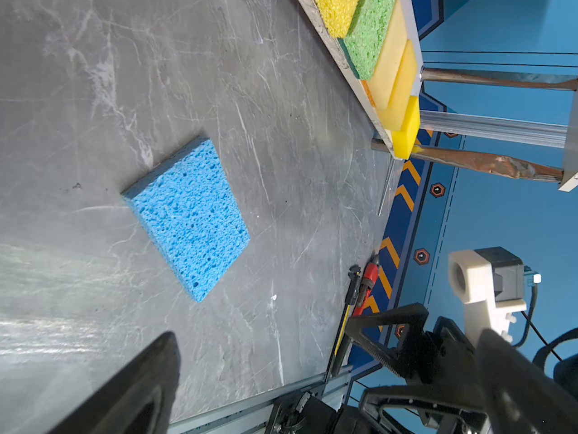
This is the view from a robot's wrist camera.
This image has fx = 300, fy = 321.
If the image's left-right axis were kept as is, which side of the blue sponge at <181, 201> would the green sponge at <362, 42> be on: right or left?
right
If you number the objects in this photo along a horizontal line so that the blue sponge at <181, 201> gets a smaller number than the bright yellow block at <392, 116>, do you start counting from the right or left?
left
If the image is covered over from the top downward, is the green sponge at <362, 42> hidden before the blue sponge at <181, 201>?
yes
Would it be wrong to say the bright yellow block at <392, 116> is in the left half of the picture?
yes
